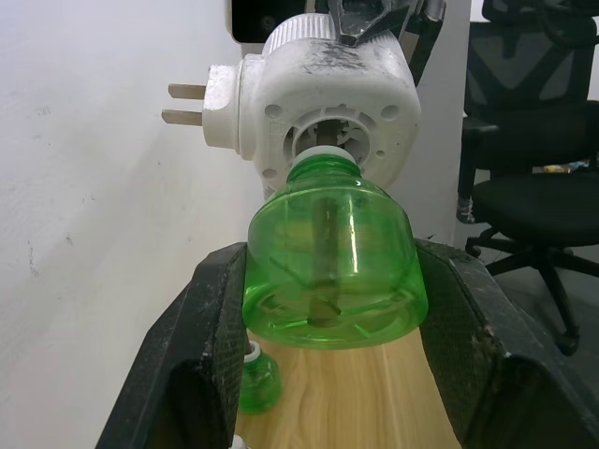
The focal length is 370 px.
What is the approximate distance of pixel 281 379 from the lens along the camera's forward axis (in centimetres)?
38.6

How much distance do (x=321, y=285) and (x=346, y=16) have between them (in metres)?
0.077

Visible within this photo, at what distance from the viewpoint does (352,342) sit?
92 mm

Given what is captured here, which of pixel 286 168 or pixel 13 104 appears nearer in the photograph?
pixel 286 168

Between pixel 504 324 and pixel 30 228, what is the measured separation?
0.282 metres

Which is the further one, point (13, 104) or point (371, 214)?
point (13, 104)

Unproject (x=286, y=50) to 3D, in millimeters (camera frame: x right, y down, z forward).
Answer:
(-4, -49, 103)

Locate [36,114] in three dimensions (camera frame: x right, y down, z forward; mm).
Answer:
(-186, -77, 255)

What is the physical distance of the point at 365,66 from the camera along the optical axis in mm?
98

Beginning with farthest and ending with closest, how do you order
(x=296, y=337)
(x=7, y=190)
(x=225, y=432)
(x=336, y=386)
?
1. (x=336, y=386)
2. (x=7, y=190)
3. (x=296, y=337)
4. (x=225, y=432)

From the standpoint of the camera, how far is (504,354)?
5.6 centimetres

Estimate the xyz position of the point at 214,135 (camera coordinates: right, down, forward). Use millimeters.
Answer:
(-27, -28, 116)

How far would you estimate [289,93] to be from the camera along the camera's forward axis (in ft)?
0.324

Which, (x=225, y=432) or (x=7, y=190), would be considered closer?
(x=225, y=432)

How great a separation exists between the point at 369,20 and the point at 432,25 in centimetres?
3.3

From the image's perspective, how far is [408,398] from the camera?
352 mm

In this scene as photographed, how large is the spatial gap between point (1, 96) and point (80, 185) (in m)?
0.080

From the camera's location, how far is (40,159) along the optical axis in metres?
0.256

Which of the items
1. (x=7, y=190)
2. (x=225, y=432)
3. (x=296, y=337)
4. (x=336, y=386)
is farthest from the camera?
(x=336, y=386)

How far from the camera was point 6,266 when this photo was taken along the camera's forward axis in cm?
22.4

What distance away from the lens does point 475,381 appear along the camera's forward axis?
0.062m

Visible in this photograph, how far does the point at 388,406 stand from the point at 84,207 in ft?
1.061
